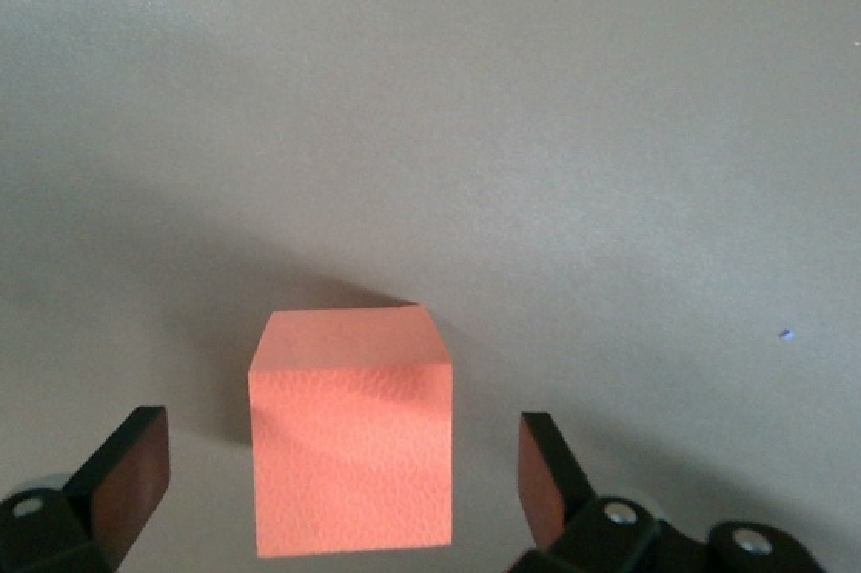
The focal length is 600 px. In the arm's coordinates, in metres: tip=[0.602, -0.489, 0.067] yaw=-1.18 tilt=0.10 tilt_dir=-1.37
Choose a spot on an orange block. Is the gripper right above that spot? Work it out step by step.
Orange block: at (348, 385)
Going straight down, the gripper lands at: (343, 423)
Offset right in the image ≈ 0.002 m
Offset up in the image ≈ 0.011 m
Image right, in the arm's axes = (cos(yaw), sin(yaw)) = (cos(-1.18), sin(-1.18)) = (0.381, -0.925)
Image up, in the arm's axes = (-sin(yaw), cos(yaw)) = (0.925, 0.381)
Move = offset right × image right + offset up × image up = 0.002 × (0.381, -0.925) + 0.011 × (0.925, 0.381) = (0.011, 0.002) m
Target = tip + move = (0.602, -0.489) + (0.011, 0.002) = (0.613, -0.487) m
Distance to move = √(0.011² + 0.002²) = 0.011 m
Lined up (within 0.02 m)? 0.011 < 0.02, so yes
